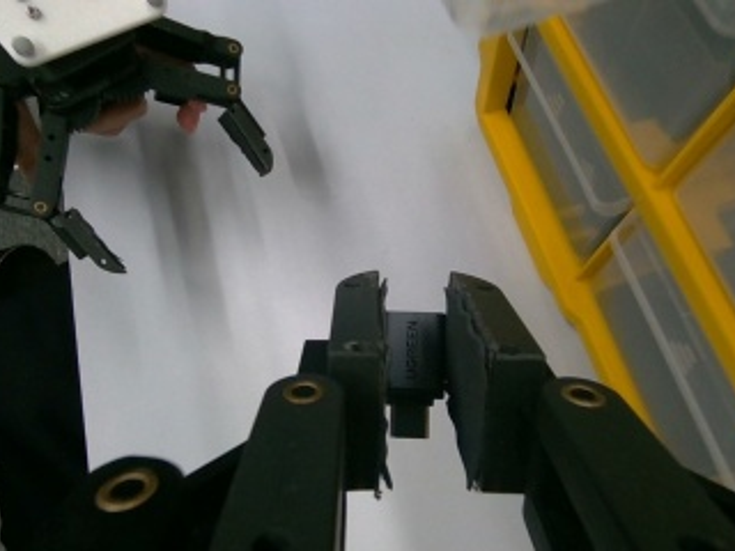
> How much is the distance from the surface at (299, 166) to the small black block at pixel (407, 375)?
Close to 27.8 cm.
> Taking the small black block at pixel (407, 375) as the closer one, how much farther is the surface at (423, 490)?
Roughly 17.8 cm farther from the camera.
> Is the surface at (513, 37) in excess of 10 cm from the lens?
Yep
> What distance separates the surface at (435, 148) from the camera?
Around 34.4 cm.
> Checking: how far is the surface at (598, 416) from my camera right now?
Around 6.3 cm.
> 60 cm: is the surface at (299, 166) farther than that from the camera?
Nope
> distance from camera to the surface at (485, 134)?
Maybe 32.3 cm.
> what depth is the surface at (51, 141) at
I'd estimate 23.5 cm.
